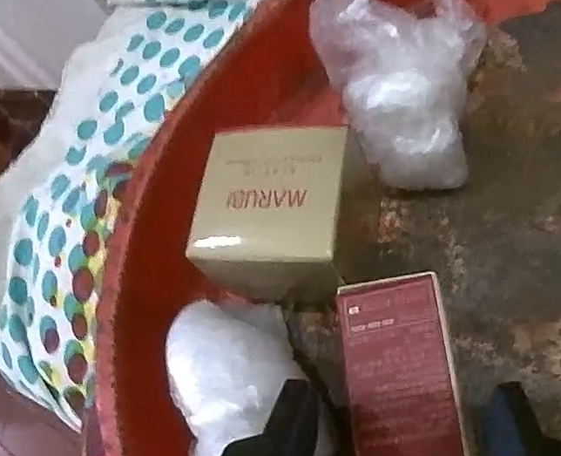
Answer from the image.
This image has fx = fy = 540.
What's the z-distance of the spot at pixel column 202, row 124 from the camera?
0.194 m.
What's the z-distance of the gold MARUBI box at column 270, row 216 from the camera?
0.147 m.
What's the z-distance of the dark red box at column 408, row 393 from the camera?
0.127 m.
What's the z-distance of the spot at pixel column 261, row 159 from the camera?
0.155 m.
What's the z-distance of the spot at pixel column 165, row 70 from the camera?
0.506 m.
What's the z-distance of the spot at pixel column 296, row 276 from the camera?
0.149 m.
